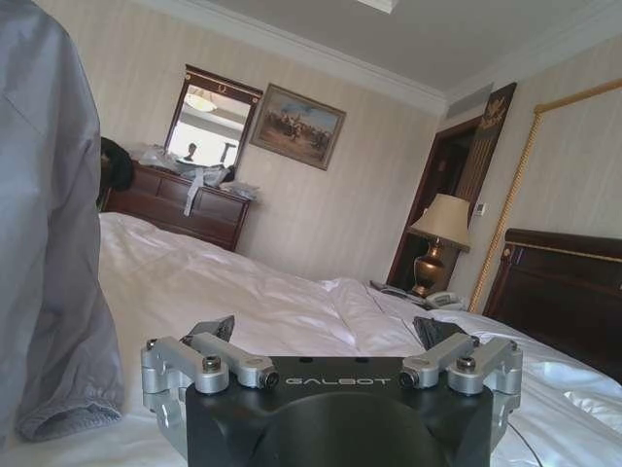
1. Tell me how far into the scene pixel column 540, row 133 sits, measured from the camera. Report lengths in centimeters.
230.3
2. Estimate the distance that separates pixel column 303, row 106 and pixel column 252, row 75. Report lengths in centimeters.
58.1
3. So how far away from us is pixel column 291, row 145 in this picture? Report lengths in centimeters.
378.5
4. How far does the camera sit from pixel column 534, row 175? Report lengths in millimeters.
2241
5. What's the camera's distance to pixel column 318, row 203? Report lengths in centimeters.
387.7
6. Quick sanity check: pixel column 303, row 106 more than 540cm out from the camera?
No
